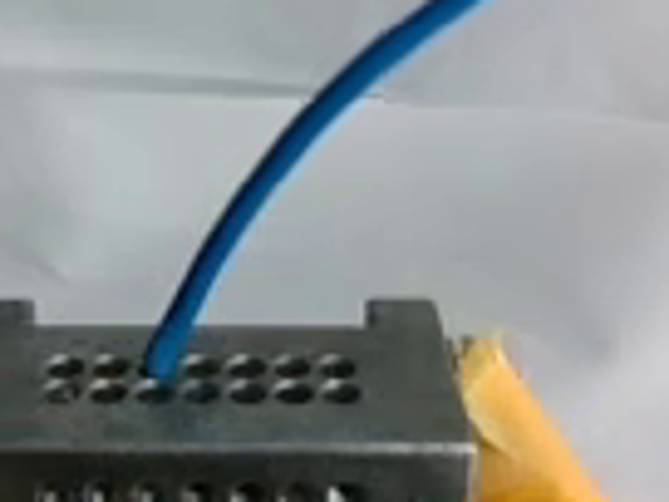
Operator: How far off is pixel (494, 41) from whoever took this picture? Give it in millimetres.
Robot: 304 millimetres
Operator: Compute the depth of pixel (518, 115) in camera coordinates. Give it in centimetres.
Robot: 31.3 centimetres
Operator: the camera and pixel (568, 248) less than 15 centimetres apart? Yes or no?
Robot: No
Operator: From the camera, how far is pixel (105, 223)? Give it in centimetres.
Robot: 38.8 centimetres
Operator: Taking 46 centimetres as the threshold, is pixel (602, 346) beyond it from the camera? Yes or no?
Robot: No
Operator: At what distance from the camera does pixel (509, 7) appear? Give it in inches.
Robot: 11.7 inches
